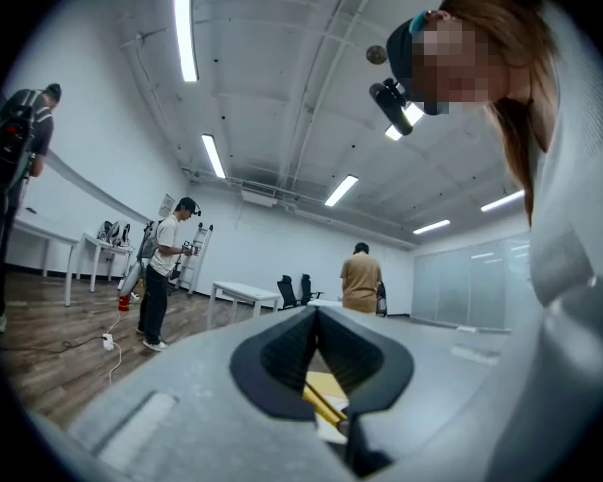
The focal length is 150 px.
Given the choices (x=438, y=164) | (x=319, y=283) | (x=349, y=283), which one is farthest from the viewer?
(x=319, y=283)

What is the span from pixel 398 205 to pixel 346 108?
3.287 m

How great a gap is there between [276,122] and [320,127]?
752 mm

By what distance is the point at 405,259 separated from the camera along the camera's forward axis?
4.669 metres

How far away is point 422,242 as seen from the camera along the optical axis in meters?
4.460

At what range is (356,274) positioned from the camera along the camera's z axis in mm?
1320

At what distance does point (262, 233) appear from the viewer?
3741mm

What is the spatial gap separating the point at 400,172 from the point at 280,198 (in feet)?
9.391

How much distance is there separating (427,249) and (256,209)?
567.1 centimetres

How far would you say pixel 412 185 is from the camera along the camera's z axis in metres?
2.988

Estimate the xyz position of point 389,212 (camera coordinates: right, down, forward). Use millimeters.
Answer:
(2877, -915, 4392)

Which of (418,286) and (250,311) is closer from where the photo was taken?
(250,311)

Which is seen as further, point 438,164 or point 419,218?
point 419,218

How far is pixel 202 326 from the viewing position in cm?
167.1

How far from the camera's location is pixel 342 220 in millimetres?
4039

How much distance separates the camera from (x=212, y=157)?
2.193 metres

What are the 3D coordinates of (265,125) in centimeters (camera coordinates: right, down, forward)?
(-63.8, -196.3, 211.7)

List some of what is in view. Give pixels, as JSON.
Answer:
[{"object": "knife", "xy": [324, 406]}]
